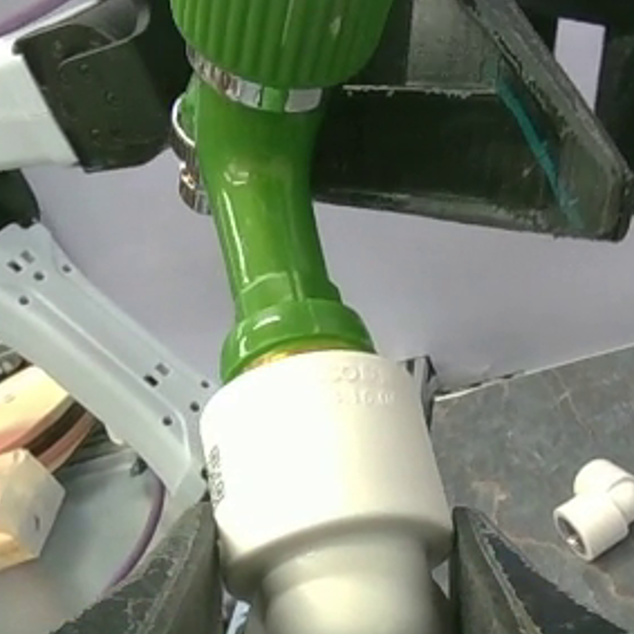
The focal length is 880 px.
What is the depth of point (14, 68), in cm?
34.4
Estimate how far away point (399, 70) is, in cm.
18.5
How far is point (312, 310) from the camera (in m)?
0.156
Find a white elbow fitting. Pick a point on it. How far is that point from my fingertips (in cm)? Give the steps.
Where the fingertips would meet: pixel (345, 528), depth ~ 14.9 cm
White elbow fitting: pixel (328, 498), depth ~ 12.9 cm
Forward = object depth - fingertip depth = 12.9 - 14.9 = -2.0 cm
Right of the fingertips ~ -0.2 cm
Down from the fingertips ~ -0.7 cm
Straight-line distance = sqrt(forward**2 + right**2 + down**2) = sqrt((-2.0)**2 + (-0.2)**2 + (-0.7)**2) = 2.1 cm
